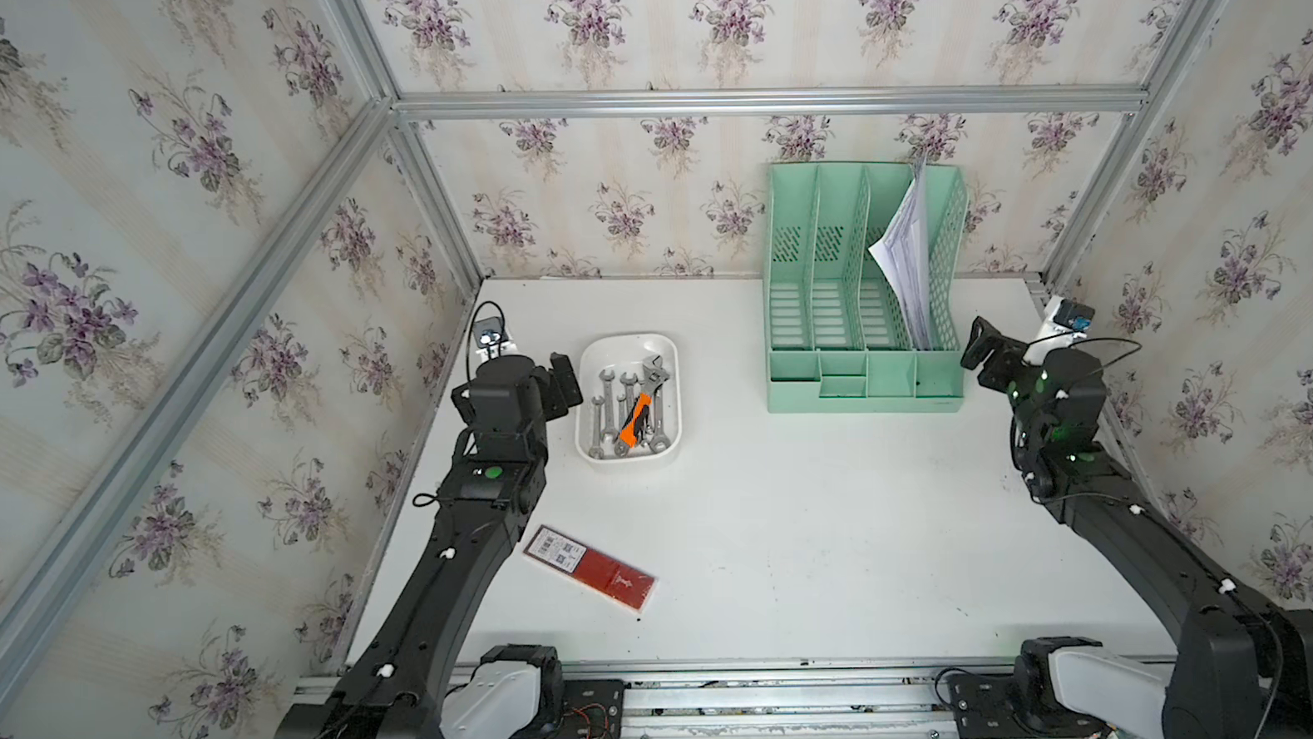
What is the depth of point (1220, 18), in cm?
85.9
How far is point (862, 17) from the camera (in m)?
0.90
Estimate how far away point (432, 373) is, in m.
1.12
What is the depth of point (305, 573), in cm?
81.9
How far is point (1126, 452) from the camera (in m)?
1.04
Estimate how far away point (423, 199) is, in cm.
107.6
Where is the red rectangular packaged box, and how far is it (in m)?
(629, 585), 0.832 m
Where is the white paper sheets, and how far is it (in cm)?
(900, 246), 90.9 cm
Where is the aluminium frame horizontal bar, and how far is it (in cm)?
(504, 96), 97.4 cm
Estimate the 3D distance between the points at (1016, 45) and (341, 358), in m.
1.11
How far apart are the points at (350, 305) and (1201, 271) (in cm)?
126.2
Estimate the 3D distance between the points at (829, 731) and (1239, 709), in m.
0.47
